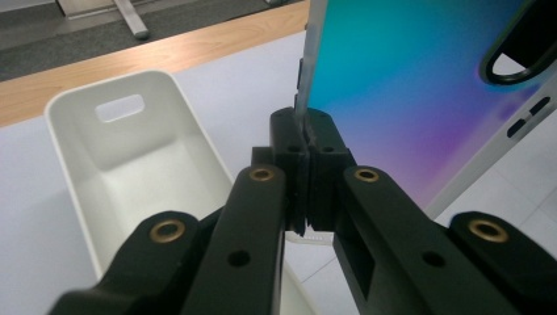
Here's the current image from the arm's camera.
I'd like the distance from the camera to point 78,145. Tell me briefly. The z-distance from the camera to point 78,145 is 0.241 m.
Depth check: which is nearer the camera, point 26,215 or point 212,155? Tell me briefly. For point 26,215 versus point 212,155, closer to the camera is point 212,155.
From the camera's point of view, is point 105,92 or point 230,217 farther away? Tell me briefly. Comparing how far point 230,217 and point 105,92 are from the camera, the farther is point 105,92.
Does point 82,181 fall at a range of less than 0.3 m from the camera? Yes.
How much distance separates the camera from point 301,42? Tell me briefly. Looking through the camera, point 301,42 is about 0.446 m away.
